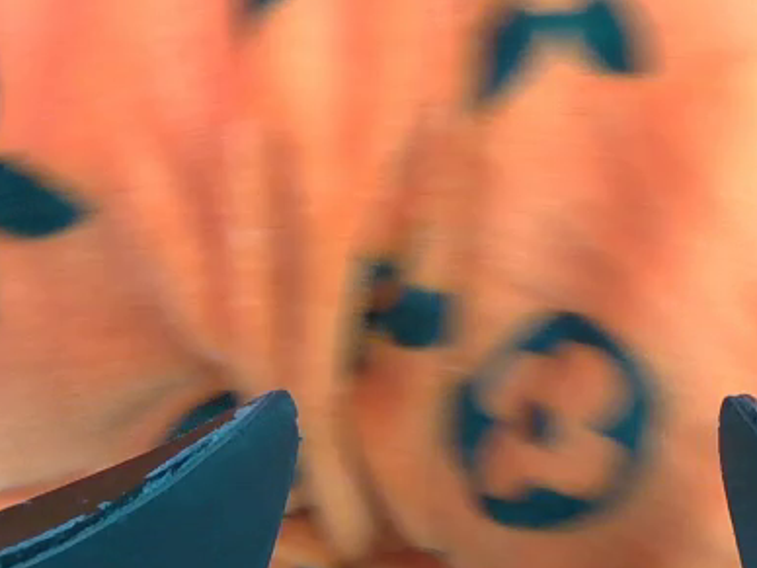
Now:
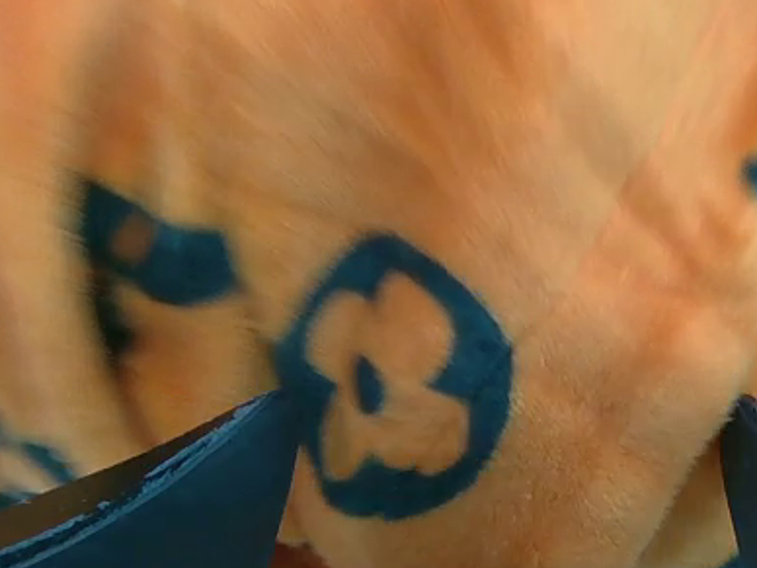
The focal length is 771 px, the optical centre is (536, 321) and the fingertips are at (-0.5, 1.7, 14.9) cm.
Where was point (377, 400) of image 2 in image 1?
[543, 435]
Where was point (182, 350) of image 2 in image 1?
[394, 382]
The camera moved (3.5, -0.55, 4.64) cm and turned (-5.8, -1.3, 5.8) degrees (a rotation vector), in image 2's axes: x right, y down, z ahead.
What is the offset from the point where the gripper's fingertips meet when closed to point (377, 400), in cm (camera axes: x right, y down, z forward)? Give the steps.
Same point in image 1: (543, 435)
Lens distortion: small
Corrected for the turn = (543, 435) rotated by (5.8, 1.3, -5.8) degrees = (568, 354)
Shift in x = 568 - 377 = 191 px
Pixels from centre = 568 - 536 = 32 px
Depth = (focal length * move right - pixels from centre * move ahead) / shift = (771 * 3.5 - 32 * 4.64) / 191 = (2698.5 - 148.48) / 191 = 2550.02 / 191 = 13.4 cm
Right of the camera = (x - centre x) * depth / focal length = (377 - 536) * 13.4 / 771 = -2.8 cm
Down from the camera = (y - centre y) * depth / focal length = (400 - 321) * 13.4 / 771 = 1.4 cm
Offset = (right, down, depth) - fingertips = (-2.8, 1.4, 13.4) - (-0.5, 1.7, 14.9) = (-2.3, -0.3, -1.5) cm
Between the fingers? maybe
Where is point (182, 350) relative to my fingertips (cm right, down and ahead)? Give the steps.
Same point in image 1: (394, 382)
Lens distortion: small
Corrected for the turn = (394, 382) rotated by (5.8, 1.3, -5.8) degrees = (415, 317)
Shift in x = 415 - 182 = 233 px
Pixels from centre = 415 - 536 = -121 px
Depth = (focal length * move right - pixels from centre * move ahead) / shift = (771 * 3.5 - (-121) * 4.64) / 233 = (2698.5 - (-561.44)) / 233 = 3259.94 / 233 = 14.0 cm
Right of the camera = (x - centre x) * depth / focal length = (182 - 536) * 14.0 / 771 = -6.4 cm
Down from the camera = (y - centre y) * depth / focal length = (350 - 321) * 14.0 / 771 = 0.5 cm
Offset = (right, down, depth) - fingertips = (-6.4, 0.5, 14.0) - (-0.5, 1.7, 14.9) = (-5.9, -1.2, -0.9) cm
Between the fingers? no
